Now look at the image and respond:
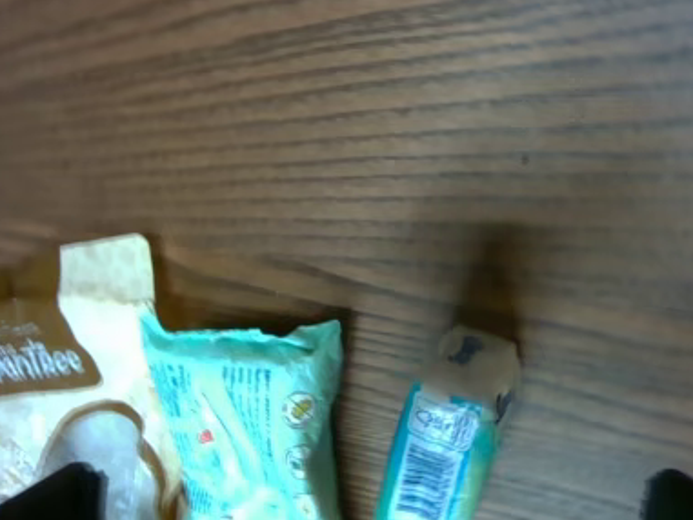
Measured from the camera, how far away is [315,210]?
218mm

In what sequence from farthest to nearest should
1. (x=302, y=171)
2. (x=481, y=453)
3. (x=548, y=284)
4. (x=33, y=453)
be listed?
(x=33, y=453)
(x=302, y=171)
(x=548, y=284)
(x=481, y=453)

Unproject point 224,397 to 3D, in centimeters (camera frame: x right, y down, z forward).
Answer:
(-4.3, 4.9, 21.1)

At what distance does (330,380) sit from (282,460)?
32 millimetres

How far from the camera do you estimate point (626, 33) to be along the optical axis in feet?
0.547

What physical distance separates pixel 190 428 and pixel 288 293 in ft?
0.202

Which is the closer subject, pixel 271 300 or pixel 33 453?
pixel 271 300

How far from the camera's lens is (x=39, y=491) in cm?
8.3

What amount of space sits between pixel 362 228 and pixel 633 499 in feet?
0.440

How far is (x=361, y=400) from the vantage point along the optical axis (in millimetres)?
230

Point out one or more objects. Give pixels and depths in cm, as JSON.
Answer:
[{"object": "small teal pack", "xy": [437, 462], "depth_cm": 16.1}]

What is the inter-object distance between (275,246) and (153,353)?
0.197 feet

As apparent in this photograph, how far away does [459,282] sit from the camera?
0.203 meters

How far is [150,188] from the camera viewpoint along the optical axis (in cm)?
24.6

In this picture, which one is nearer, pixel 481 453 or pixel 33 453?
pixel 481 453

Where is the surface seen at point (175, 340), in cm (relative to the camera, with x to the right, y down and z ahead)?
(-6.3, 3.0, 22.1)

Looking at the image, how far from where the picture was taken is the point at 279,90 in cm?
21.4

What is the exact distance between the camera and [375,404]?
0.227 m
